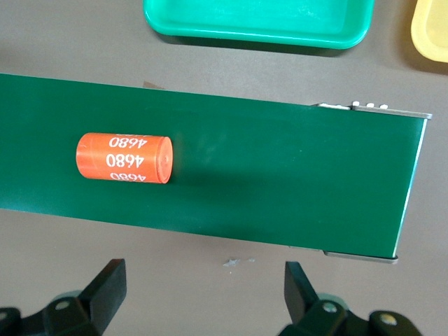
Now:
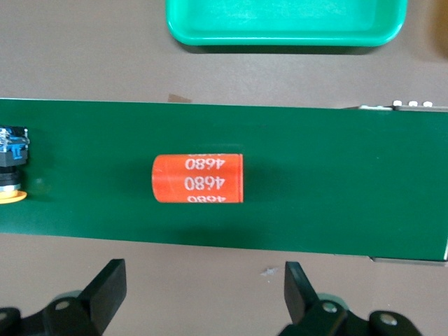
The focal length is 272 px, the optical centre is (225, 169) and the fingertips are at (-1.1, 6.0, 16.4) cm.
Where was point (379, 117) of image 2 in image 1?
[335, 115]
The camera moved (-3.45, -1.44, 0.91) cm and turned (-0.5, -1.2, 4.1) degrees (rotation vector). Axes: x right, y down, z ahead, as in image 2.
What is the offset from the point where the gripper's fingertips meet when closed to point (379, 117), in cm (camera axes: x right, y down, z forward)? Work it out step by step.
Same point in image 1: (335, 115)
Lens distortion: small
Corrected for the turn = (335, 115) rotated by (0.5, 1.2, -4.1) degrees = (338, 104)
Disparity in x = 338 - 379 = -41 px
Pixels from centre = 338 - 225 = 113 px
Depth = (focal length * move right - pixels from centre * move ahead) / disparity = (272 * (-3.45) - 113 * 0.91) / (-41) = (-938.4 - 102.83) / (-41) = -1041.23 / (-41) = 25.4 cm
Right of the camera = (x - centre x) * depth / focal length = (379 - 225) * 25.4 / 272 = 14.4 cm
Down from the camera = (y - centre y) * depth / focal length = (117 - 169) * 25.4 / 272 = -4.9 cm
From the fingertips = (right, down, depth) - fingertips = (14.4, -4.9, 25.4) - (-1.1, 6.0, 16.4) = (15.5, -10.9, 9.0) cm
Would the fingertips close on that exact spot? no
